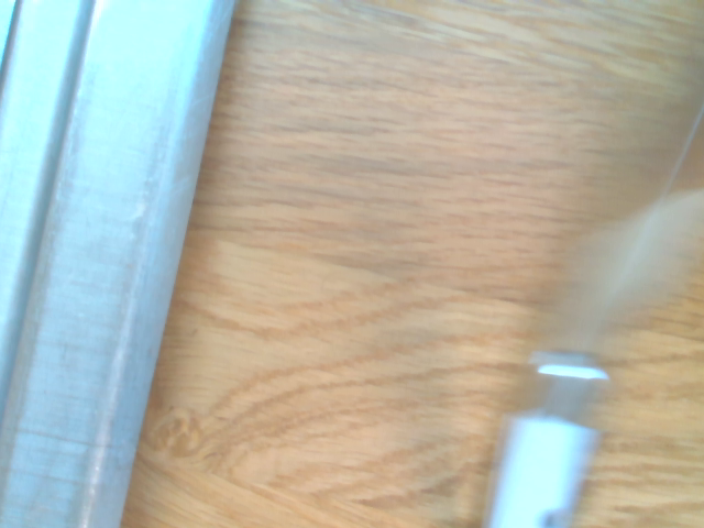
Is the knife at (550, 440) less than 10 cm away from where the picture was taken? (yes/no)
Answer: no
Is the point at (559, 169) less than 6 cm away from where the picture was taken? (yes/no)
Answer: no
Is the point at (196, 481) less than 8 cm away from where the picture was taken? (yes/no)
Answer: no
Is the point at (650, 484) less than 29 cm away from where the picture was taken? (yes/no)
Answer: yes
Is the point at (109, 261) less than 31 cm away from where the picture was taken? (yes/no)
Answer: yes
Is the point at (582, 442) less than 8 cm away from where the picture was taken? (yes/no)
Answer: no
